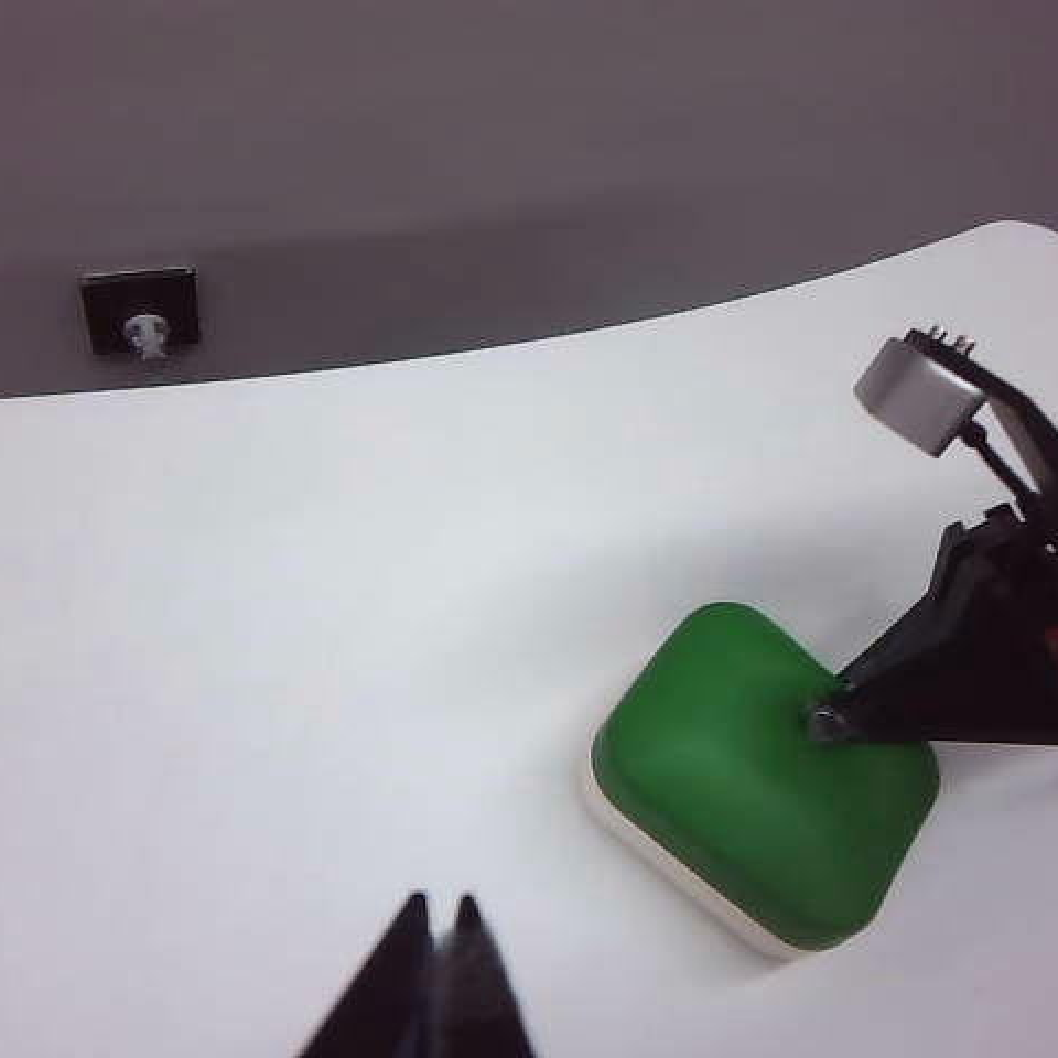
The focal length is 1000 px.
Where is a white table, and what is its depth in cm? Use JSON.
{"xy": [142, 662], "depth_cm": 35.6}
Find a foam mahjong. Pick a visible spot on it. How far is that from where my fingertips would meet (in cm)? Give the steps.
Where the fingertips would meet: pixel (436, 932), depth ≈ 9.5 cm
Foam mahjong: pixel (759, 774), depth ≈ 32.0 cm
Ahead = object depth - fingertip depth = 32.0 - 9.5 = 22.5 cm
Right of the fingertips ≈ 8.1 cm
Down from the fingertips ≈ 4.0 cm
Straight-line distance = √(ahead² + right² + down²) = √(22.5² + 8.1² + 4.0²) = 24.2 cm
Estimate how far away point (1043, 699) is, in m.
0.289
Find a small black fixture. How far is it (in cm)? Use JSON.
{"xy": [142, 311], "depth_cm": 83.1}
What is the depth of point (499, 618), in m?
0.395
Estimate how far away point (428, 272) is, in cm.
89.9
